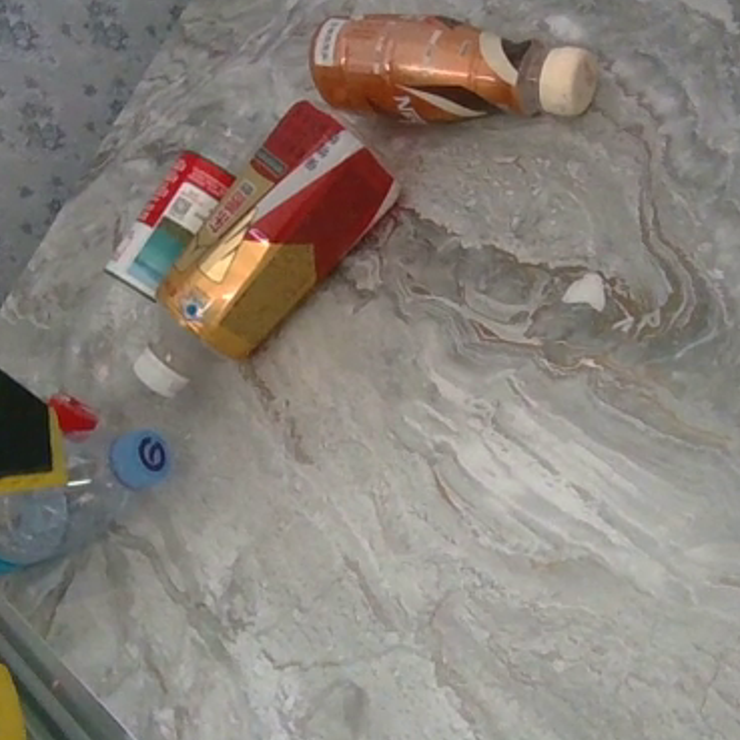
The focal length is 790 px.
Prompt: whats the distance to the red-and-yellow-labelled bottle located at (279,237) from the gripper fingers
(in inches) Format: JSON
Response: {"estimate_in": 14}

Prompt: whats the distance to the orange-brown bottle located at (418,63) from the gripper fingers
(in inches) Format: JSON
Response: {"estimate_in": 15}

